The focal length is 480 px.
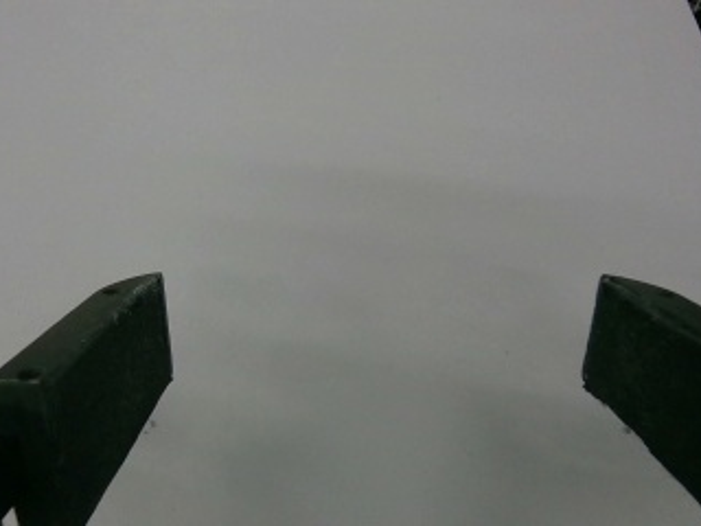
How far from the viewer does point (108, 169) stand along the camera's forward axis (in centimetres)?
15.9

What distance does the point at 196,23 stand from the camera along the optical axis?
0.21 metres

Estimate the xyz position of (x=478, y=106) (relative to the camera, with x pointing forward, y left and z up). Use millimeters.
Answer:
(178, -48, 58)

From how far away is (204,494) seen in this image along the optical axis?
10.6 cm

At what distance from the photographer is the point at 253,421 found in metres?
0.12

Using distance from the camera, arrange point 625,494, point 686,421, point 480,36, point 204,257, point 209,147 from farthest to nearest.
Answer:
1. point 480,36
2. point 209,147
3. point 204,257
4. point 625,494
5. point 686,421

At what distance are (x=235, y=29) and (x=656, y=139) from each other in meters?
0.17

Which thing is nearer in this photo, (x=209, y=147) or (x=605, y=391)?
(x=605, y=391)

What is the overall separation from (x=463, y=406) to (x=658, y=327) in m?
0.05

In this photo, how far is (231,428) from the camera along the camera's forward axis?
0.11 metres

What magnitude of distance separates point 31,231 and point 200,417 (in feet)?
0.28

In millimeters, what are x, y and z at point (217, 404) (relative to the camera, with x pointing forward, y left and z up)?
(117, 33, -35)

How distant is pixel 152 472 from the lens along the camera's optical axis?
108 millimetres

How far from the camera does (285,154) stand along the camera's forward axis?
6.46 inches

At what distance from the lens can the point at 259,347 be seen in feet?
0.41

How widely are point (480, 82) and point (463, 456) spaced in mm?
140

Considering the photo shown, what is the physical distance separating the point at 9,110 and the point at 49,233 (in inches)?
2.67

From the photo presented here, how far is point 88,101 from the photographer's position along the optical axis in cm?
17.8

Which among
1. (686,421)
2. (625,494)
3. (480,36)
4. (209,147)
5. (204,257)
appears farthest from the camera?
(480,36)

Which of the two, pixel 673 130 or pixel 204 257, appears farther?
pixel 673 130

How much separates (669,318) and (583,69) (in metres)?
0.15

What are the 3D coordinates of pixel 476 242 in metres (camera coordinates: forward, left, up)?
(0.145, -0.038, 0.006)

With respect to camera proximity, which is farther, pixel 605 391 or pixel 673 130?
pixel 673 130
